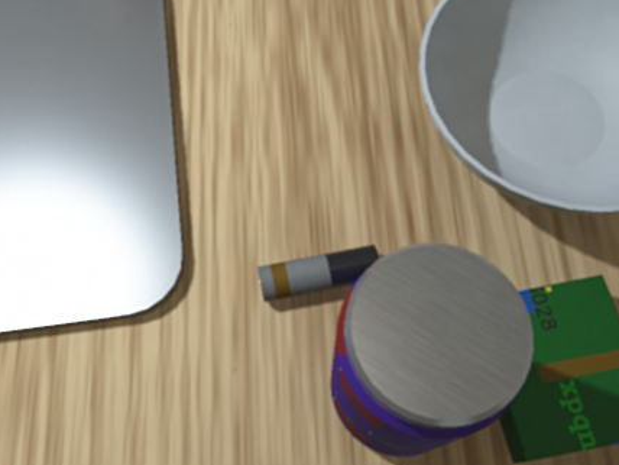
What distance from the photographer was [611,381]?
14.78 inches

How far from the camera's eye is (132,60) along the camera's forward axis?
475mm

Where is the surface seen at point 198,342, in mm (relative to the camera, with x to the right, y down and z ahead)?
(-66, 64, 411)

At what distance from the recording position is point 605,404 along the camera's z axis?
1.219 ft

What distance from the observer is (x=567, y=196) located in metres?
0.423

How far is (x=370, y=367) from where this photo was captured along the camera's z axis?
0.255 m

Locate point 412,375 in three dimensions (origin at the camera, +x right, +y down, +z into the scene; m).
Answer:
(0.036, 0.050, 0.254)

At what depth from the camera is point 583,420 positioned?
0.369m

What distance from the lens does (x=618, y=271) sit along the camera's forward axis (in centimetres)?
42.4

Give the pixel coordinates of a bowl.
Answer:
[582,81]

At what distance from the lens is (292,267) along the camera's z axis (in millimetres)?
405

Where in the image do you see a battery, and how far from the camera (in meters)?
(316, 273), 0.403 meters
